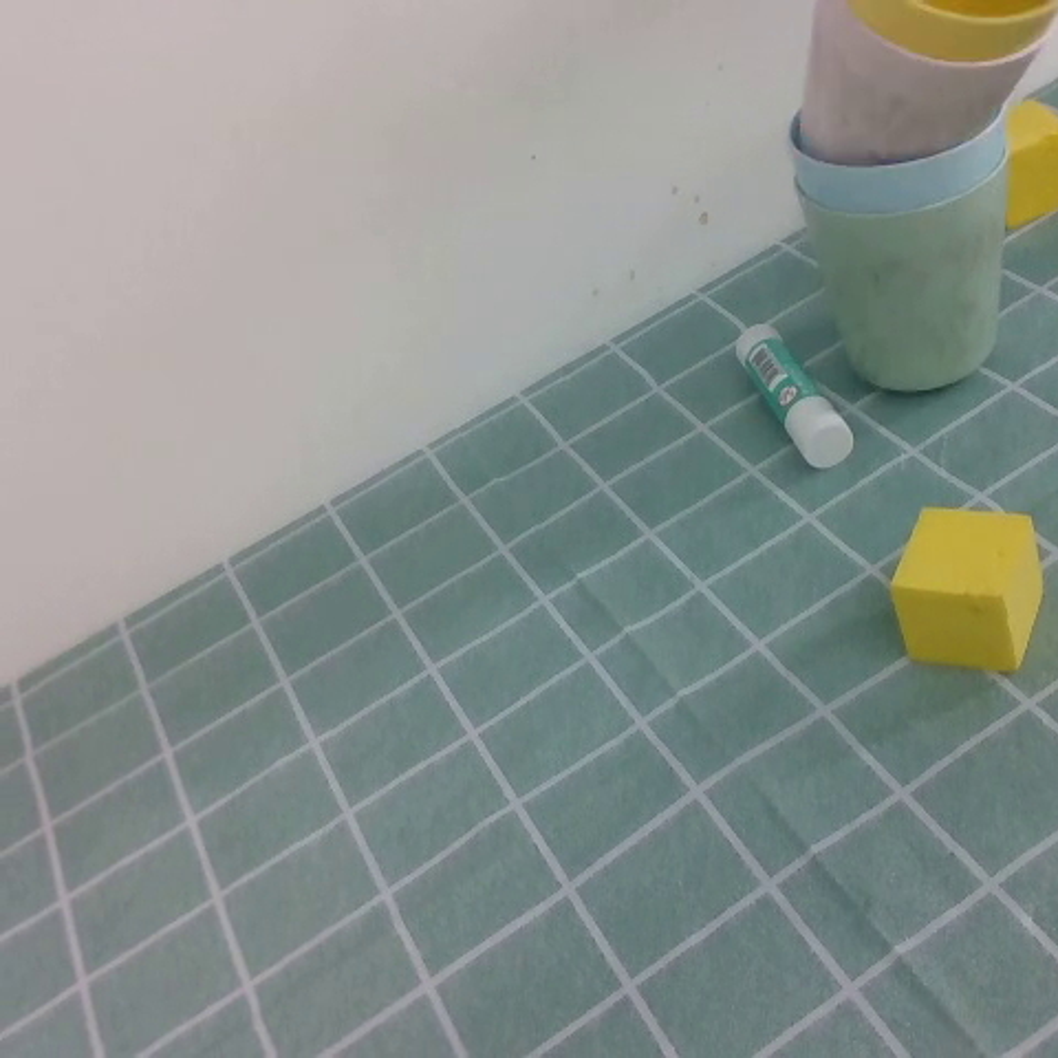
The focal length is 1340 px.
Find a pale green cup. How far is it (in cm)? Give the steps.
Pixel: (909, 276)
Edge pixels: (828, 297), (1000, 269)
Size in the image = √((1000 - 828)² + (297 - 269)²) = 174 px
Real size ≈ 6.3 cm
Depth = focal length · real size / size in the image = 1340 · 6.3 / 174 = 48.5 cm
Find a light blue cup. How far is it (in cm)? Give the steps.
Pixel: (929, 181)
Edge pixels: (795, 167), (1002, 161)
Size in the image = √((1002 - 795)² + (167 - 161)²) = 207 px
Real size ≈ 7.0 cm
Depth = focal length · real size / size in the image = 1340 · 7.0 / 207 = 45.3 cm
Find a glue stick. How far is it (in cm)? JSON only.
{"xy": [821, 435], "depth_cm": 49.9}
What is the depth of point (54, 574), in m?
0.540
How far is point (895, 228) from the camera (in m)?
0.458
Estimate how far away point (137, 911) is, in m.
0.443
